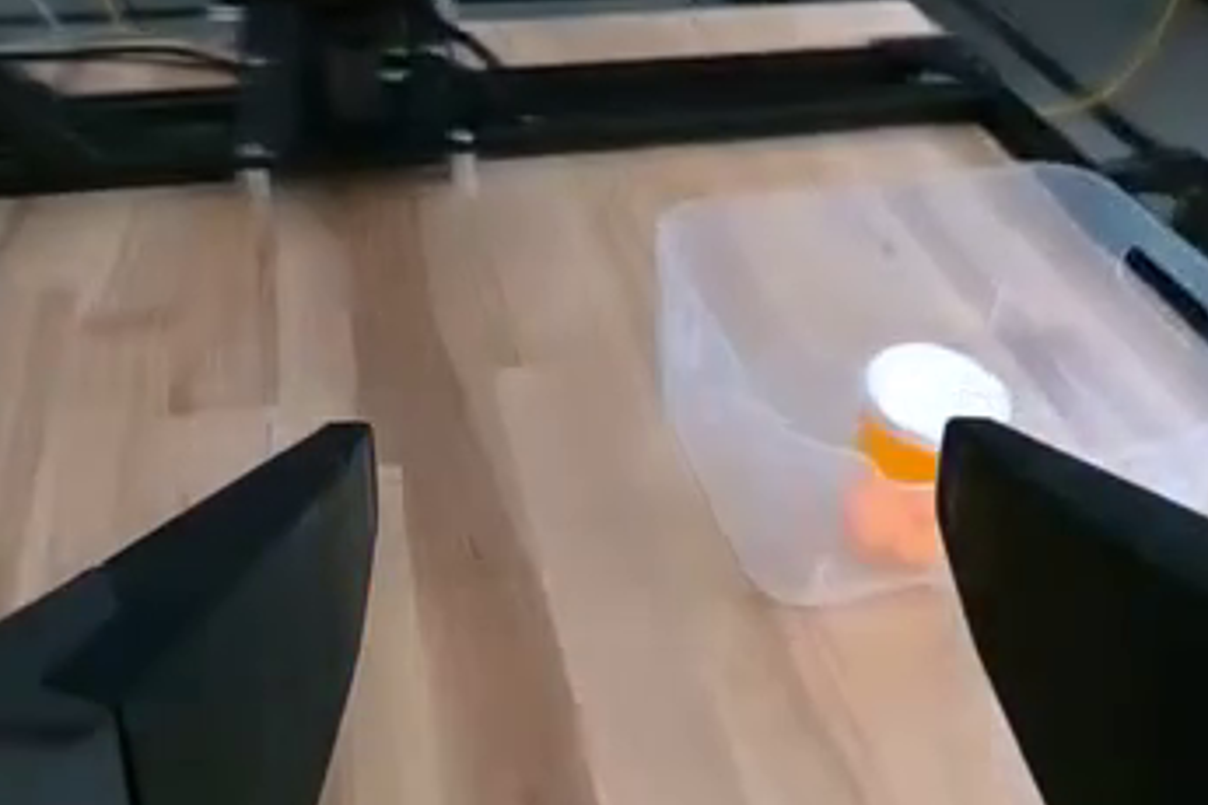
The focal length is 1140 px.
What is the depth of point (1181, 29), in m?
2.94
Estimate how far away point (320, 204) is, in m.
0.56
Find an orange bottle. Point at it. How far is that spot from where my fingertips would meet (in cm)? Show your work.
Where the fingertips would meet: pixel (683, 461), depth ≈ 10.9 cm
Orange bottle: pixel (929, 386), depth ≈ 36.4 cm
Ahead = object depth - fingertip depth = 36.4 - 10.9 = 25.5 cm
Right of the fingertips ≈ 10.4 cm
Down from the fingertips ≈ 1.9 cm
Distance = √(ahead² + right² + down²) = √(25.5² + 10.4² + 1.9²) = 27.6 cm
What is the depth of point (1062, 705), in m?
0.08
